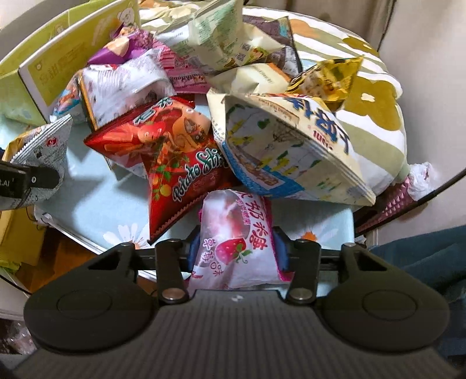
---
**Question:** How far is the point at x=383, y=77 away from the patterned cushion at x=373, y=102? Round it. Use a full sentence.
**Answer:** The real-world distance between the point at x=383, y=77 and the patterned cushion at x=373, y=102 is approximately 19 cm.

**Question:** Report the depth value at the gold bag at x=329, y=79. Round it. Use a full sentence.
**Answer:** The camera depth at the gold bag at x=329, y=79 is 17 cm.

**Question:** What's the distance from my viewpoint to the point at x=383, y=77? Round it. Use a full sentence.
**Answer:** The point at x=383, y=77 is at a depth of 59 cm.

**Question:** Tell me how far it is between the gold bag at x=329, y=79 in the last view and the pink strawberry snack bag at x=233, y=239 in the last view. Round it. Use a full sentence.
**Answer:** The actual distance between the gold bag at x=329, y=79 in the last view and the pink strawberry snack bag at x=233, y=239 in the last view is close to 16 cm.

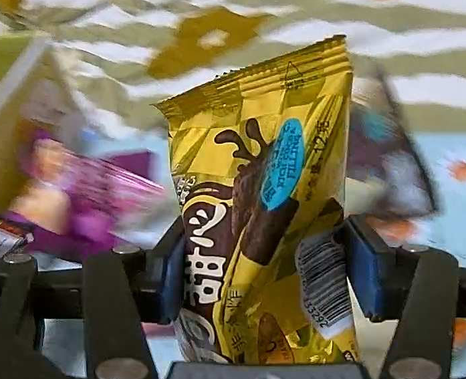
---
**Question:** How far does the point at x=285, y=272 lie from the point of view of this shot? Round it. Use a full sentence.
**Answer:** Measured from the camera, the point at x=285, y=272 is 11 cm away.

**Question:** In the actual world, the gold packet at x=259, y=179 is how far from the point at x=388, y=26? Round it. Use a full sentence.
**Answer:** The gold packet at x=259, y=179 and the point at x=388, y=26 are 78 cm apart.

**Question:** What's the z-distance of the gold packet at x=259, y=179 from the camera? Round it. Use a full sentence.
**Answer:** The depth of the gold packet at x=259, y=179 is 12 cm.

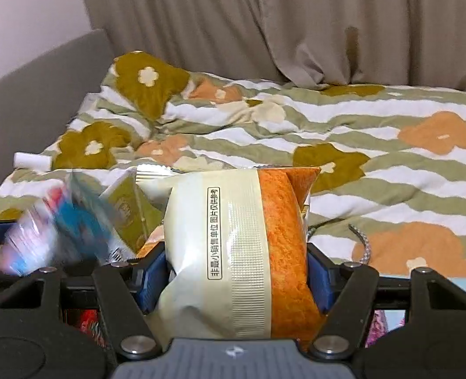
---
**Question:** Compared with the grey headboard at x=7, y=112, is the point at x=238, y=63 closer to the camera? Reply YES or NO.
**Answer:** NO

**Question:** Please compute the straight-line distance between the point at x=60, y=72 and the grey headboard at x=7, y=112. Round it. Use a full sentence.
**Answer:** The estimated distance from the grey headboard at x=7, y=112 to the point at x=60, y=72 is 32 cm.

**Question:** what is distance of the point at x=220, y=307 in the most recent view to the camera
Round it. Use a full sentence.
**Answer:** Seen from the camera, the point at x=220, y=307 in the most recent view lies at a depth of 10 cm.

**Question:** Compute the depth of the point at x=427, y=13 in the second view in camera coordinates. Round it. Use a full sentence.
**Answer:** The point at x=427, y=13 in the second view is at a depth of 79 cm.

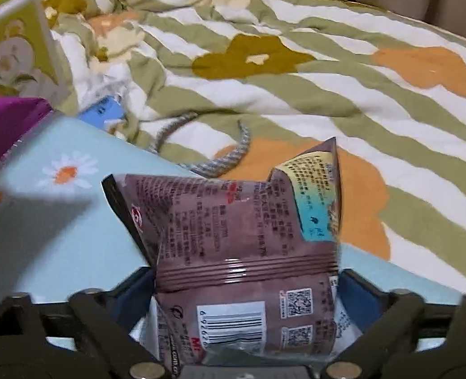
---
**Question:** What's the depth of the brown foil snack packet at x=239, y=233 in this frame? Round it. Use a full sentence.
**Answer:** The brown foil snack packet at x=239, y=233 is at a depth of 11 cm.

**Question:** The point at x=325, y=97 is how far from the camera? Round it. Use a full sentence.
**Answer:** In camera coordinates, the point at x=325, y=97 has a depth of 54 cm.

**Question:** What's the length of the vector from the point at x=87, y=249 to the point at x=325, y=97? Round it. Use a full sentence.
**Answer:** The vector from the point at x=87, y=249 to the point at x=325, y=97 has a length of 47 cm.

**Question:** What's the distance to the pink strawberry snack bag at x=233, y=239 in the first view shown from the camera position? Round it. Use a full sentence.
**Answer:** The image puts the pink strawberry snack bag at x=233, y=239 in the first view shown at a depth of 11 cm.

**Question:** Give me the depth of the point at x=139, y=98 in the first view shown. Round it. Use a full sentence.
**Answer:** The camera depth at the point at x=139, y=98 in the first view shown is 18 cm.

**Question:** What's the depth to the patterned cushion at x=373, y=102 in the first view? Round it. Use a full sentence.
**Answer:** The patterned cushion at x=373, y=102 in the first view appears at a camera distance of 54 cm.

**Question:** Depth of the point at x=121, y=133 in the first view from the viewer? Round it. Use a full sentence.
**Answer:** The image puts the point at x=121, y=133 in the first view at a depth of 14 cm.

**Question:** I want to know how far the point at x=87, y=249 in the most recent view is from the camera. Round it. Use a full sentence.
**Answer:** From the lens, the point at x=87, y=249 in the most recent view is about 19 cm away.

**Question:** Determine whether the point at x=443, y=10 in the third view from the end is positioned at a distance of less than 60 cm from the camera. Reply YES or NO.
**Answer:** NO

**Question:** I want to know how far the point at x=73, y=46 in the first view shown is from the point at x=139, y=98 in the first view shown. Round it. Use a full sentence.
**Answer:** The point at x=73, y=46 in the first view shown and the point at x=139, y=98 in the first view shown sit about 20 cm from each other.

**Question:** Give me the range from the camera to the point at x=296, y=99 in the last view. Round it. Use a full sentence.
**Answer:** The depth of the point at x=296, y=99 in the last view is 54 cm.

